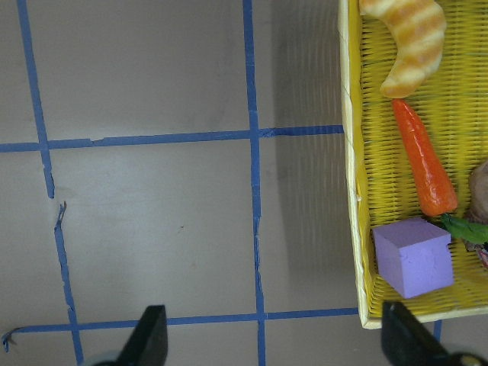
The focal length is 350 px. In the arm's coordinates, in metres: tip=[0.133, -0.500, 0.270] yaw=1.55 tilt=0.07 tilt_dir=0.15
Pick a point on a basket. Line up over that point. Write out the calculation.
Basket: at (450, 102)
Where the gripper would land: (253, 196)
Gap right in the image ≈ 0.227 m
Gap up in the image ≈ 0.108 m
Image right, in the arm's axes = (cos(yaw), sin(yaw)) = (cos(1.55), sin(1.55)) = (0.021, 1.000)
Image up, in the arm's axes = (-sin(yaw), cos(yaw)) = (-1.000, 0.021)
Move = gap right × image right + gap up × image up = 0.227 × (0.021, 1.000) + 0.108 × (-1.000, 0.021) = (-0.103, 0.229) m
Goal = tip + move = (0.133, -0.500) + (-0.103, 0.229) = (0.030, -0.271) m
Distance to move = √((-0.103)² + 0.229²) = 0.251 m
Lined up before moving (within 0.02 m)? 0.251 ≥ 0.02, so no
